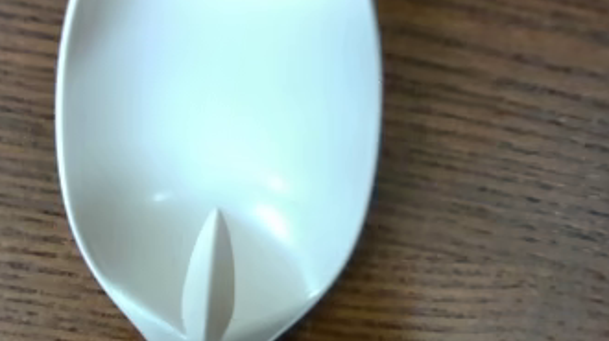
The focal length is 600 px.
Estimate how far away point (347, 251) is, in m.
0.08
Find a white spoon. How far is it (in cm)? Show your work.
Location: (220, 91)
Edges: (76, 237), (357, 237)
Size in pixels = 357 − 76 = 281 px
True size ≈ 3.7 cm
Distance = focal length × true size ÷ size in pixels = 600 × 3.7 ÷ 281 = 7.9 cm
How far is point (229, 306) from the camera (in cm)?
8.2
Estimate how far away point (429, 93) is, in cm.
7.9
